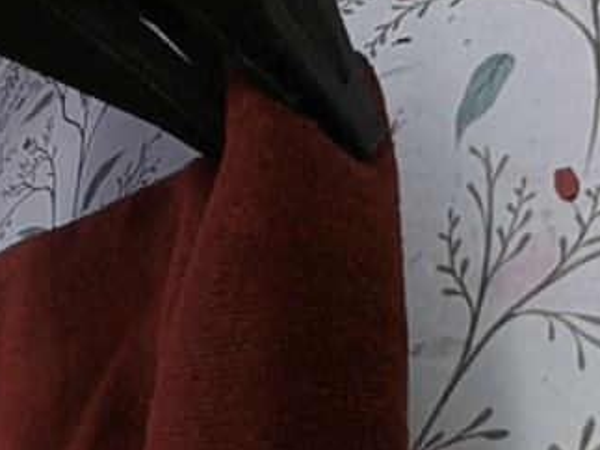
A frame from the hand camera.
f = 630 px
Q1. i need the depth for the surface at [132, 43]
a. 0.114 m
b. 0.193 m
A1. a.

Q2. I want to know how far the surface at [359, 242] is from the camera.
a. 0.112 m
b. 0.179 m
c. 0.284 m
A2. a.

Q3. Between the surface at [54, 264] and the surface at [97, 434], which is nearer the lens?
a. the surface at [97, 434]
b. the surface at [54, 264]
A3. a.

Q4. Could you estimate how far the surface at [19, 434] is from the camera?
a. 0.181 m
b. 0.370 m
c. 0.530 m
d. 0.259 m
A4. a.

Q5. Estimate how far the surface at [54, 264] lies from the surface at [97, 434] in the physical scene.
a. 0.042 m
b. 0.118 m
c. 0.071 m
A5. c.

